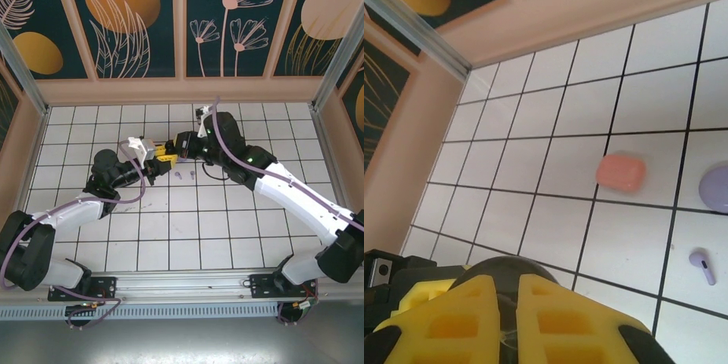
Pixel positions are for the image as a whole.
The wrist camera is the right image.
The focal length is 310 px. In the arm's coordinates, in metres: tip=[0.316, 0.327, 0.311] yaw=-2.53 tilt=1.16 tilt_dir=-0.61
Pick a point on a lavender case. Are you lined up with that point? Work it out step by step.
Lavender case: pixel (726, 188)
Going straight down, the gripper lands at: (705, 347)
Error right in the picture: about 0.068 m
Error up in the picture: about 0.137 m
Picture right, in the arm's axes = (cos(yaw), sin(yaw)) = (cos(-2.53), sin(-2.53)) = (-0.819, -0.574)
Picture up, in the arm's axes = (-sin(yaw), cos(yaw)) = (0.574, -0.819)
Move = error right * picture right + error up * picture up = 0.068 * (-0.819, -0.574) + 0.137 * (0.574, -0.819) = (0.023, -0.151) m
Target = tip + move = (0.316, 0.327) + (0.023, -0.151) = (0.339, 0.176) m
Length of the move = sqrt(0.023^2 + (-0.151)^2) = 0.153 m
Lined up (within 0.02 m)? 0.153 >= 0.02, so no
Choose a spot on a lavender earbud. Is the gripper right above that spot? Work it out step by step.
Lavender earbud: pixel (702, 265)
Going straight down, the gripper lands at: (705, 347)
Error right in the picture: about 0.023 m
Error up in the picture: about 0.069 m
Picture right, in the arm's axes = (cos(yaw), sin(yaw)) = (cos(-2.53), sin(-2.53)) = (-0.819, -0.574)
Picture up, in the arm's axes = (-sin(yaw), cos(yaw)) = (0.574, -0.819)
Move = error right * picture right + error up * picture up = 0.023 * (-0.819, -0.574) + 0.069 * (0.574, -0.819) = (0.021, -0.070) m
Target = tip + move = (0.316, 0.327) + (0.021, -0.070) = (0.337, 0.257) m
Length of the move = sqrt(0.021^2 + (-0.070)^2) = 0.073 m
Lined up (within 0.02 m)? 0.073 >= 0.02, so no
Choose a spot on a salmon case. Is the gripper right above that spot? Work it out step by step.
Salmon case: pixel (619, 173)
Going straight down, the gripper lands at: (705, 347)
Error right in the picture: about -0.029 m
Error up in the picture: about 0.195 m
Picture right, in the arm's axes = (cos(yaw), sin(yaw)) = (cos(-2.53), sin(-2.53)) = (-0.819, -0.574)
Picture up, in the arm's axes = (-sin(yaw), cos(yaw)) = (0.574, -0.819)
Move = error right * picture right + error up * picture up = -0.029 * (-0.819, -0.574) + 0.195 * (0.574, -0.819) = (0.136, -0.143) m
Target = tip + move = (0.316, 0.327) + (0.136, -0.143) = (0.452, 0.184) m
Length of the move = sqrt(0.136^2 + (-0.143)^2) = 0.197 m
Lined up (within 0.02 m)? 0.197 >= 0.02, so no
